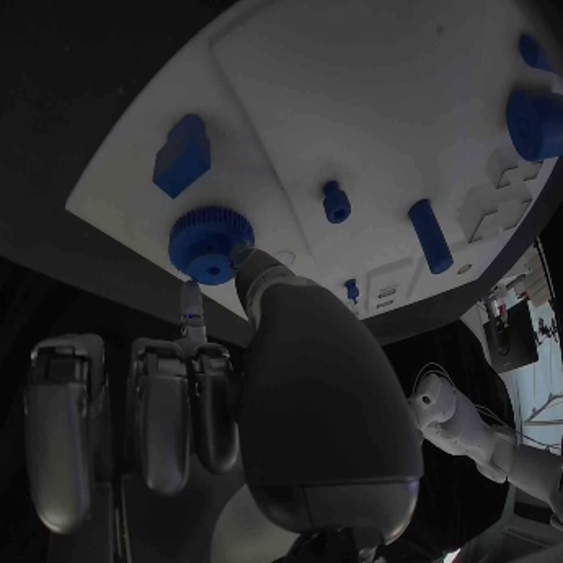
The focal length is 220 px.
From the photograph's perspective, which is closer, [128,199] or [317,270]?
[128,199]

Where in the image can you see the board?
(336, 74)

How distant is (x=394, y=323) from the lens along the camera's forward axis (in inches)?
18.97

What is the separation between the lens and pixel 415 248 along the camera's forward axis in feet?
0.70

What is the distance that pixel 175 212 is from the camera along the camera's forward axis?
12.1 cm

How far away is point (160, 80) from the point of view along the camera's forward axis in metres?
0.07

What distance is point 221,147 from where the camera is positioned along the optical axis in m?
0.10

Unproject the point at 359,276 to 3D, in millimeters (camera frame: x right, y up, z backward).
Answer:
(89, 6, -245)

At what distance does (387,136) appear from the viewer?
93 millimetres

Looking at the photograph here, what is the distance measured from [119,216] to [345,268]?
0.657ft

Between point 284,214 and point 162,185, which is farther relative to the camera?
point 284,214

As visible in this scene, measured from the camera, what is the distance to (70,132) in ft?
0.21

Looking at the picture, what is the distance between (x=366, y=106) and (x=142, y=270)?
18.5 cm

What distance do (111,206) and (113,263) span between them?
0.223 feet

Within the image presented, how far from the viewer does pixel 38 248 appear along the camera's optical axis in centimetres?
10.2

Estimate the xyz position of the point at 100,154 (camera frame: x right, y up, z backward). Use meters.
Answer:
(-0.083, 0.054, -0.076)

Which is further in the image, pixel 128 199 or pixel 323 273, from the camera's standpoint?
pixel 323 273

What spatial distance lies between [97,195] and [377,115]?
14.4cm
